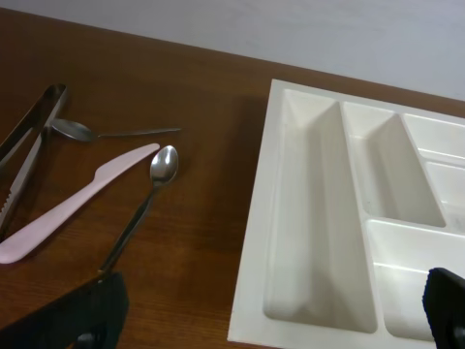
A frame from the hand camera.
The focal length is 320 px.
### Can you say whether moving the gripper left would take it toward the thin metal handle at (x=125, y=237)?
yes

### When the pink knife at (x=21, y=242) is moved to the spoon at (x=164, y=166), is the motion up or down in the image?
up

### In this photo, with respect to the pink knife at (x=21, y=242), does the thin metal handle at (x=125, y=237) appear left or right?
right

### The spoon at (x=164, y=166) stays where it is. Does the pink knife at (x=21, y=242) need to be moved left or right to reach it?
right

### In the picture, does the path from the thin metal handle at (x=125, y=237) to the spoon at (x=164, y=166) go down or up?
up

